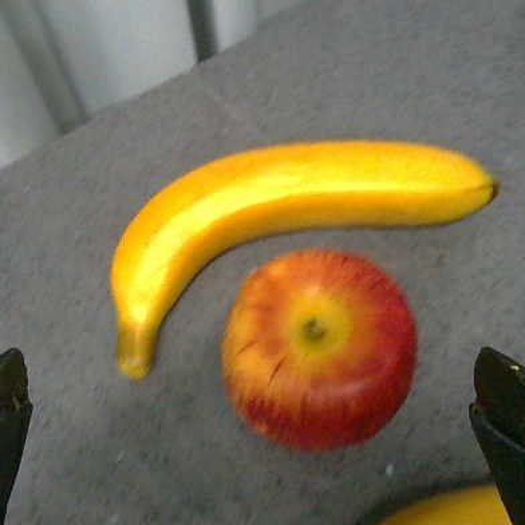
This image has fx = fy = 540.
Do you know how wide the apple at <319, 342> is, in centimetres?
6.3 centimetres
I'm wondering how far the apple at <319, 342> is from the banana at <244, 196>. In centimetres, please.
9.4 centimetres
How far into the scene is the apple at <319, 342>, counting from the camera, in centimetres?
17.3 centimetres
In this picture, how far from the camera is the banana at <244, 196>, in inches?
9.7 inches
